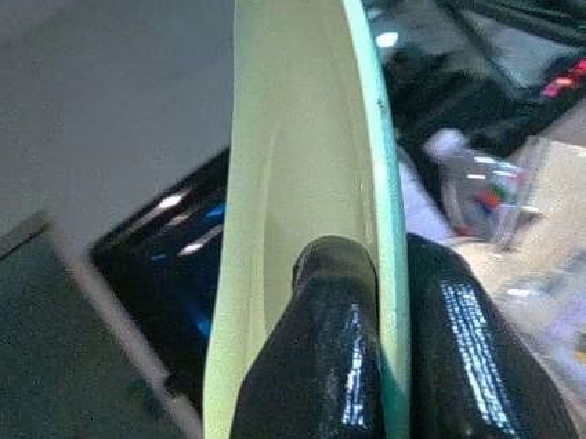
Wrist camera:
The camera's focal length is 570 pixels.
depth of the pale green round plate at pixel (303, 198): 17.6 cm.
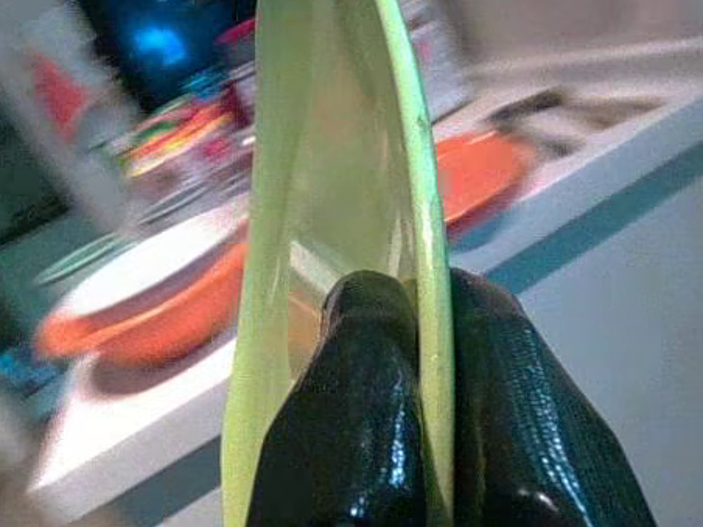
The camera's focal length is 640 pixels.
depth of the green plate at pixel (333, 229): 17.8 cm.
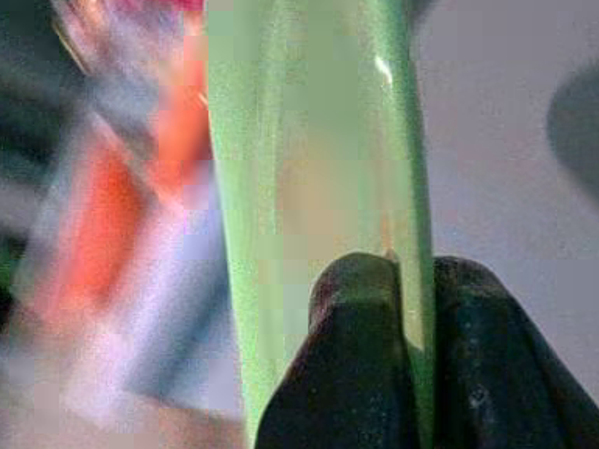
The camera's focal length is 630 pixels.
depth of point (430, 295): 7.4 cm.
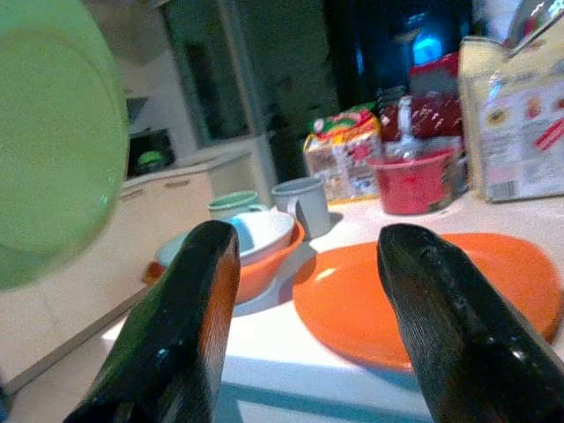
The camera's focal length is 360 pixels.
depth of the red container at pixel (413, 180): 50.5 cm.
